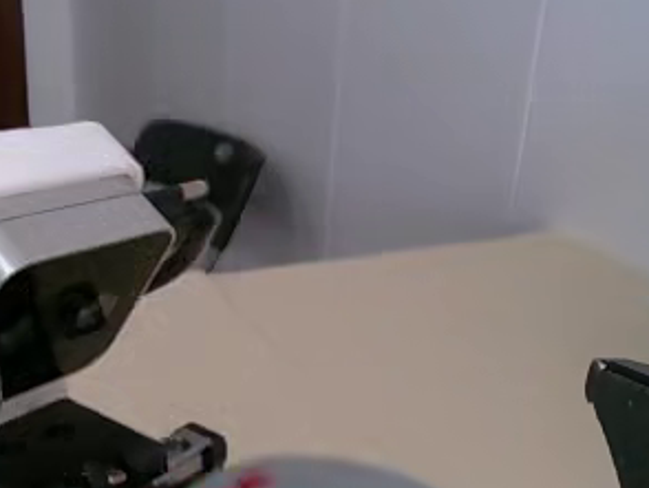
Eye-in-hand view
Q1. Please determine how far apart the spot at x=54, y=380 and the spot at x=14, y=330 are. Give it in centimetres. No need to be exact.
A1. 4 cm

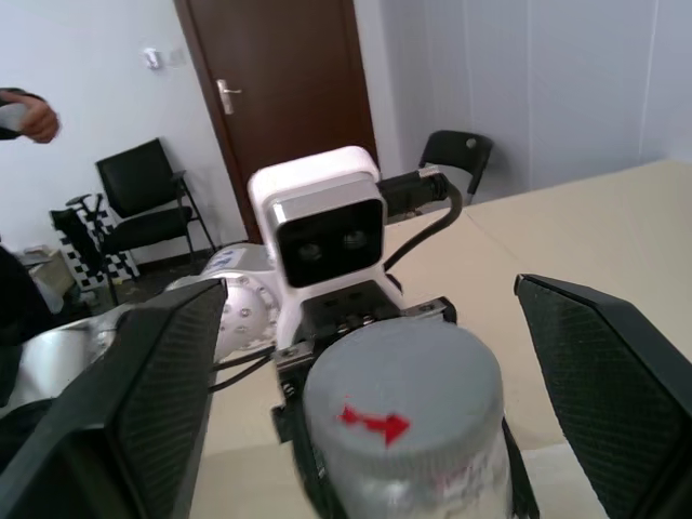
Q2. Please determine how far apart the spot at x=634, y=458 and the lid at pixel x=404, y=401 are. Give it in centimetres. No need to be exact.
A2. 4 cm

